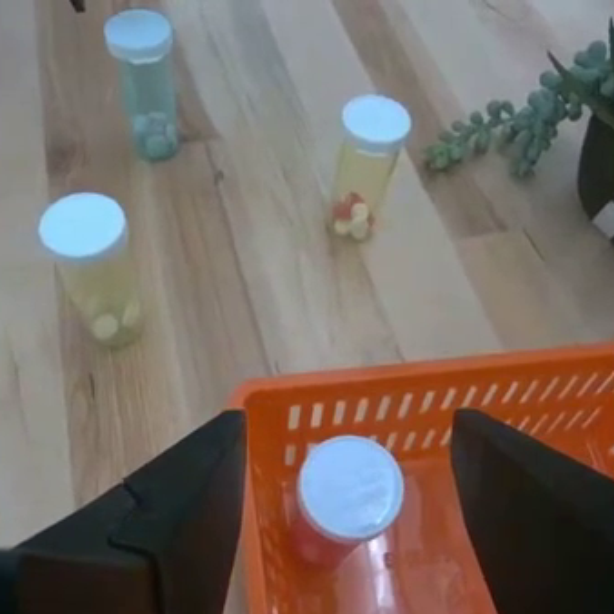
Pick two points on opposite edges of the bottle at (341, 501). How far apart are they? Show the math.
Real size: about 2.6 cm
Opposite edges: (297, 501), (402, 501)
Size in pixels = 402 - 297 = 105 px
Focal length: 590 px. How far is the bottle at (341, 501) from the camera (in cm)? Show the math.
Distance from the camera = focal length * real size / size in pixels = 590 * 2.6 / 105 = 14.6 cm
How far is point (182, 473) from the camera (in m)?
0.077
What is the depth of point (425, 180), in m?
0.292
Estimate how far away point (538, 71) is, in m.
0.344
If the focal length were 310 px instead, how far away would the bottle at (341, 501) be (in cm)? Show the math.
Distance from the camera = focal length * real size / size in pixels = 310 * 2.6 / 105 = 7.7 cm
